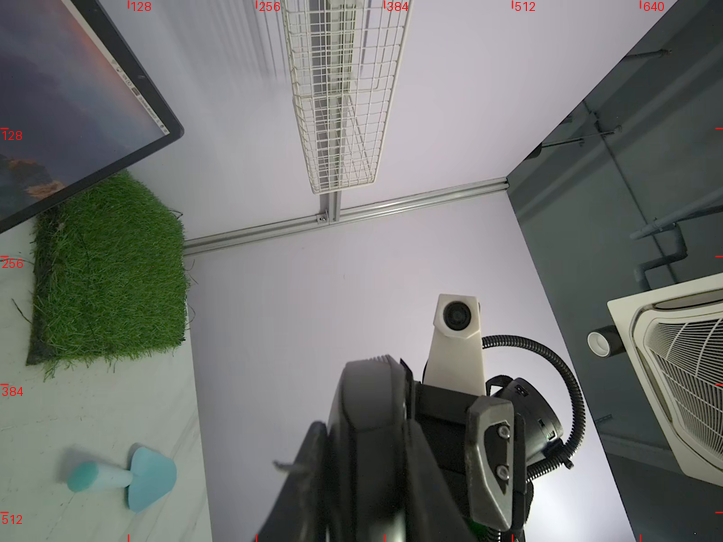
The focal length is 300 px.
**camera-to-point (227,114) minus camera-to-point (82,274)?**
roughly 0.084 metres

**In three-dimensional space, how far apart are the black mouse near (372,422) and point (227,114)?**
roughly 0.505 metres

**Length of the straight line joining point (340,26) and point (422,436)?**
roughly 0.417 metres

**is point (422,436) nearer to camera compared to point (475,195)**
yes

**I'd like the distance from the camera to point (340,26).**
roughly 0.358 metres

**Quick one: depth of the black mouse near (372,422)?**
roughly 0.091 metres

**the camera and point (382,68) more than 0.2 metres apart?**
yes

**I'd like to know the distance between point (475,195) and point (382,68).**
roughly 0.579 metres

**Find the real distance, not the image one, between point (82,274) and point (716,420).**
roughly 2.379 metres

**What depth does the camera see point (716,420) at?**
roughly 1.410 metres

